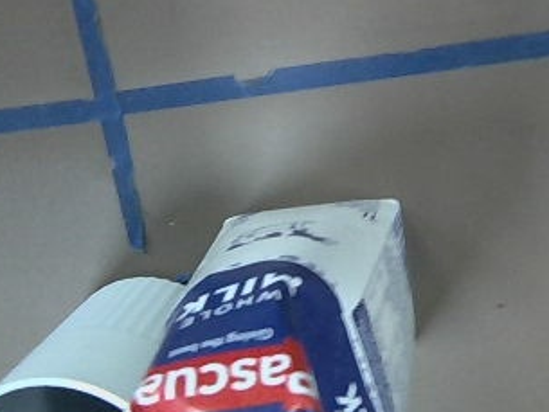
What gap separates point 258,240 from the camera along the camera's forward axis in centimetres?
29.9

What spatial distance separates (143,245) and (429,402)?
0.145 m

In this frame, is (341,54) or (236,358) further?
(341,54)

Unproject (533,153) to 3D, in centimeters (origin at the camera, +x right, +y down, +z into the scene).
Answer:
(10.5, -2.1, 33.2)

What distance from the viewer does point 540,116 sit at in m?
0.327

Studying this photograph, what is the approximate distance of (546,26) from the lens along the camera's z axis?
12.44 inches

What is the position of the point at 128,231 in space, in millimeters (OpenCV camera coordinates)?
(-62, 11, 374)

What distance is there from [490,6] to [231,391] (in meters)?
0.186

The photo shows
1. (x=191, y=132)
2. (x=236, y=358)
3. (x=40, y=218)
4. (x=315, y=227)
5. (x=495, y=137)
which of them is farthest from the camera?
(x=40, y=218)

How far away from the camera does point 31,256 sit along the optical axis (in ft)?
1.266

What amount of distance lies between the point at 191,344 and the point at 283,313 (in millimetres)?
26

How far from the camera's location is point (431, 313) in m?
0.361

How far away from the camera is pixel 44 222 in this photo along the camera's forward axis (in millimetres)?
380

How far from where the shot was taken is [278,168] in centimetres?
35.3

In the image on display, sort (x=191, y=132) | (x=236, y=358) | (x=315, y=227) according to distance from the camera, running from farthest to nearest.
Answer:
(x=191, y=132) > (x=315, y=227) > (x=236, y=358)

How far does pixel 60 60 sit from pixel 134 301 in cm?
10.3

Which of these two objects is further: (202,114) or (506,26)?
(202,114)

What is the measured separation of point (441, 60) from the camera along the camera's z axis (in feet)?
1.073

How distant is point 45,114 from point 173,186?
60 millimetres

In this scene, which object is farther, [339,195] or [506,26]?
[339,195]

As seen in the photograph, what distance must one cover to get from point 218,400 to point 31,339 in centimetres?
20.7

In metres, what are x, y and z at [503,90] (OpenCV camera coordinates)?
(0.091, -0.046, 0.326)

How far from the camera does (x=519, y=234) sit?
13.51 inches
